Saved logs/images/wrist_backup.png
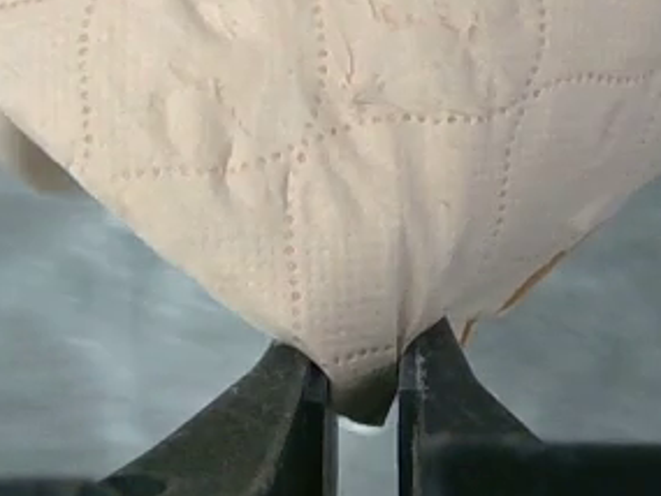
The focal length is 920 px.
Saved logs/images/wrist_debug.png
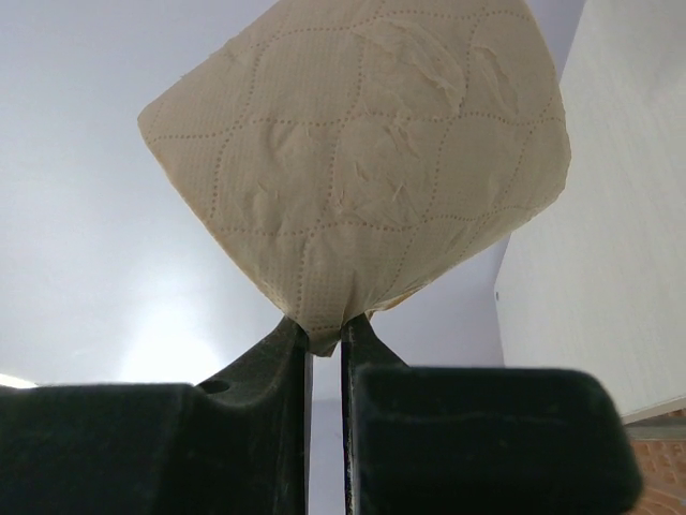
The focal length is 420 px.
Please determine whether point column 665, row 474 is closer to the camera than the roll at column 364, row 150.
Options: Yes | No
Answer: No
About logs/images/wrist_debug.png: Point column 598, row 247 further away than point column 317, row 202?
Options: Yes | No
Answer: Yes
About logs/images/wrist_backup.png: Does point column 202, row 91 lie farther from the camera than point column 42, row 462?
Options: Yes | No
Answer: No
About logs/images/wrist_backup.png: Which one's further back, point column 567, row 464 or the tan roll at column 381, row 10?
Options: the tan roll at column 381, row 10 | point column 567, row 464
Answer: the tan roll at column 381, row 10
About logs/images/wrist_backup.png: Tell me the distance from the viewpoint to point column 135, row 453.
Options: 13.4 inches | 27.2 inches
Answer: 13.4 inches
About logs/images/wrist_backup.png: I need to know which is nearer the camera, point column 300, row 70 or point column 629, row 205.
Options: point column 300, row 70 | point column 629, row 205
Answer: point column 300, row 70
